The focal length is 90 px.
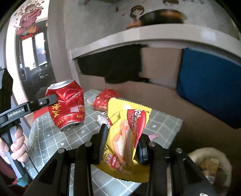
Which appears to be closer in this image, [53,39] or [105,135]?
[105,135]

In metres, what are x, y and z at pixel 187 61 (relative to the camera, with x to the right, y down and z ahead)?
(0.215, -0.129, 0.213)

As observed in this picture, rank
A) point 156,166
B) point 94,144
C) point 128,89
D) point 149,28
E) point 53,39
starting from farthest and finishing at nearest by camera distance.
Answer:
point 53,39 → point 128,89 → point 149,28 → point 94,144 → point 156,166

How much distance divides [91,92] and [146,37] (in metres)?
0.53

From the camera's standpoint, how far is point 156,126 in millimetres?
312

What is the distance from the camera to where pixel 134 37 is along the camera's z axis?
11.43 inches

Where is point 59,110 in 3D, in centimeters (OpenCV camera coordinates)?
(-11.4, 1.5, 14.7)

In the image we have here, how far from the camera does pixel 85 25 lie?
73.7cm

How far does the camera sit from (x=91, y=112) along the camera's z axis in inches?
17.07

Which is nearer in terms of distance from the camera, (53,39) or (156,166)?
(156,166)

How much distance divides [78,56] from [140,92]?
2.128 feet

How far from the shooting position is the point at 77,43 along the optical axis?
2.550 feet

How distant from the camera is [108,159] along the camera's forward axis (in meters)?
0.09

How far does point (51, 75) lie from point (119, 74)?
130.6 centimetres

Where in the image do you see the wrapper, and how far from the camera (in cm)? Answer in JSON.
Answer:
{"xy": [126, 138], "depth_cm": 9.2}

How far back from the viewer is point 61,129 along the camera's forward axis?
14.2cm

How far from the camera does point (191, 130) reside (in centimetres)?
29.8

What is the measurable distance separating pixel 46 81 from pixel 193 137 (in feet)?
5.89
